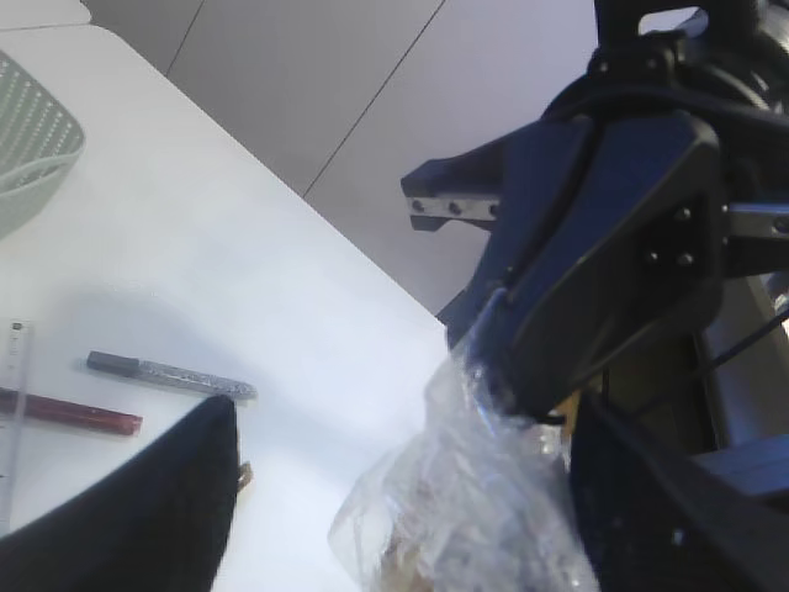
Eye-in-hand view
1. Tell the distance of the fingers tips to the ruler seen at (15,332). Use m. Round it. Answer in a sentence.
The gap from the gripper tips to the ruler seen at (15,332) is around 0.40 m.
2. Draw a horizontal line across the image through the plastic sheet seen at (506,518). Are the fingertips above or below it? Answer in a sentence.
The fingertips appear above the plastic sheet seen at (506,518) in the image.
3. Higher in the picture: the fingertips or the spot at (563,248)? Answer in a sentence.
In the picture, the spot at (563,248) appears higher than the fingertips.
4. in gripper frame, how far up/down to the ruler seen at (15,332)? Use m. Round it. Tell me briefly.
Shift 0.11 m down.
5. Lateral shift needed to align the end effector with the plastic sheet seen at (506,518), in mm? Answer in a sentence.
Seen from the wrist camera, the plastic sheet seen at (506,518) is offset from the fingertips by 19 mm right.
